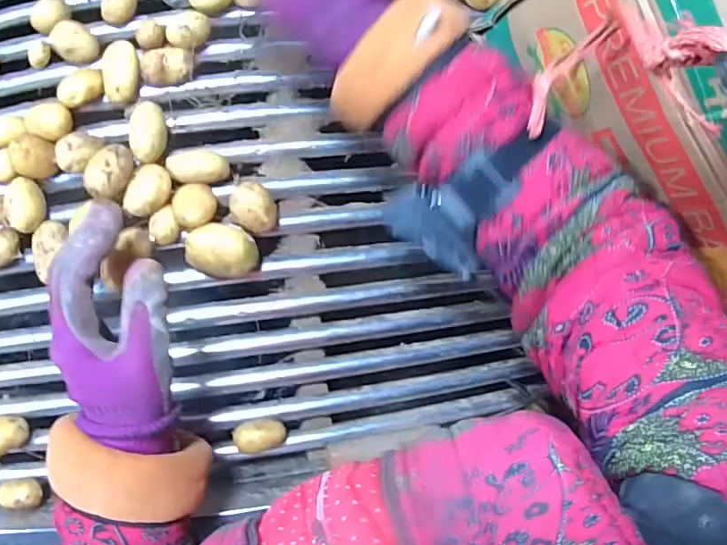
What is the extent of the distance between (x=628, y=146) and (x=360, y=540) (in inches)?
11.62

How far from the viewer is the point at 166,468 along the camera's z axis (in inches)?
11.34

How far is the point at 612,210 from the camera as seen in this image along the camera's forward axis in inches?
11.38

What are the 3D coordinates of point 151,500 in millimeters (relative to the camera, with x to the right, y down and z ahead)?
(-118, 127, 272)

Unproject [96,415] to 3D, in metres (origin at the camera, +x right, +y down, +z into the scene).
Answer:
(-0.152, 0.081, 0.281)

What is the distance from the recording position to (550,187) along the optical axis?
0.299m

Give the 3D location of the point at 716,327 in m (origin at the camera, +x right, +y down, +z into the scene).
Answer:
(0.172, 0.025, 0.228)

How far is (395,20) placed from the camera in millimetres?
284

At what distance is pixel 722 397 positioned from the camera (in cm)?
19.2

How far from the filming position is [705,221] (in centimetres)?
30.9

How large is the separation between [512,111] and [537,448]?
185 mm

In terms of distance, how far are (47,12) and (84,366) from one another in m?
0.291

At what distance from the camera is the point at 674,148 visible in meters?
0.297

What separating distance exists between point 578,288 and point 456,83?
0.134 m

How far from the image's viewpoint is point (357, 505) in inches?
10.12

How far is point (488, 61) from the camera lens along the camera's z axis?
29.7cm
